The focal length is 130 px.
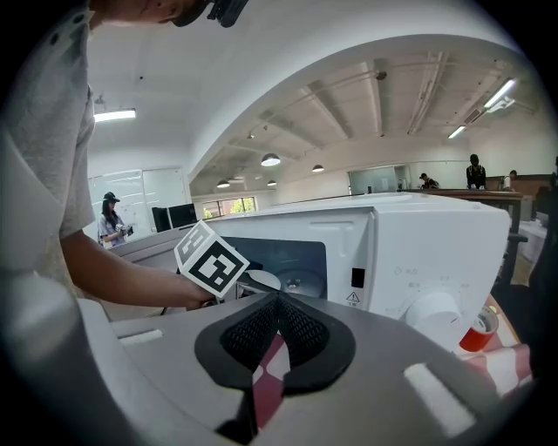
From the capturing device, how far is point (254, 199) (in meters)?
5.168

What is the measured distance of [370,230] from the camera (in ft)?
0.293

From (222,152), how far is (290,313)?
4617mm

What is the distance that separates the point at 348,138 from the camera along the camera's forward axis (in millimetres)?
4071

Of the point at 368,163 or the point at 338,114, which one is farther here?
the point at 368,163

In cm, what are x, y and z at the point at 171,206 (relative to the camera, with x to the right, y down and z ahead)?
(-244.6, -41.3, 246.4)

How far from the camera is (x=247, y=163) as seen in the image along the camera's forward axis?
4518mm

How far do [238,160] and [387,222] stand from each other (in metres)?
5.120

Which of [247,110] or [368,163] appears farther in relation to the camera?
[368,163]

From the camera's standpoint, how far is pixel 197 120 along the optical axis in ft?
6.594

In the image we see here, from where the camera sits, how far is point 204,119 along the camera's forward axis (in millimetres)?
1829

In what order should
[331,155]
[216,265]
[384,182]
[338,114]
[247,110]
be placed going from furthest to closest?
[331,155] → [384,182] → [338,114] → [247,110] → [216,265]

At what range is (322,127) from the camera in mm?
3527

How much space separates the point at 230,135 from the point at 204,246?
2.038 metres

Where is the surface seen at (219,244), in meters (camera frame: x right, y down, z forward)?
(-0.075, 0.025, 0.153)

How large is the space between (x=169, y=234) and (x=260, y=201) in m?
5.133

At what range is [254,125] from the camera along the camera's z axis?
9.008 feet

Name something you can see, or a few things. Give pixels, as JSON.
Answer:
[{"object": "red can", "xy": [475, 334]}, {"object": "control panel", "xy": [434, 315]}]
